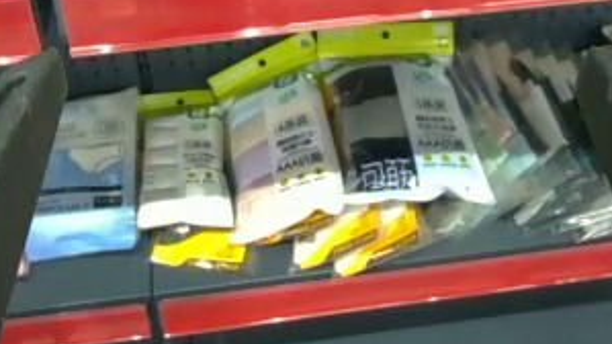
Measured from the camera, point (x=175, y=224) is 68.9 cm away.
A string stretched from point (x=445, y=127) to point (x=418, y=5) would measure 31.6 cm.
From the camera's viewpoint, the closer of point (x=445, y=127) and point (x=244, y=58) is point (x=445, y=127).
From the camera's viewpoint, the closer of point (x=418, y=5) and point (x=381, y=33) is point (x=418, y=5).
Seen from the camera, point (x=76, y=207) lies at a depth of 68.0 cm.
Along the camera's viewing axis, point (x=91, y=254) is 69.6 cm out.
